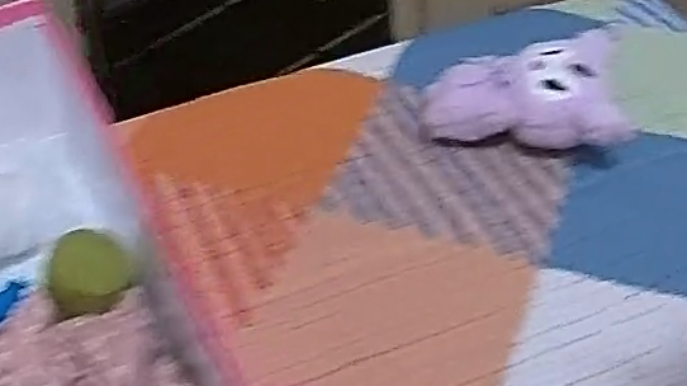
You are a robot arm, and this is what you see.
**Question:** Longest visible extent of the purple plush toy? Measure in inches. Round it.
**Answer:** About 4 inches

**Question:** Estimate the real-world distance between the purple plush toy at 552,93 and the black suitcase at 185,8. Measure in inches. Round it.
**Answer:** About 24 inches

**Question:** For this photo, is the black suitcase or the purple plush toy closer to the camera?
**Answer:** The purple plush toy

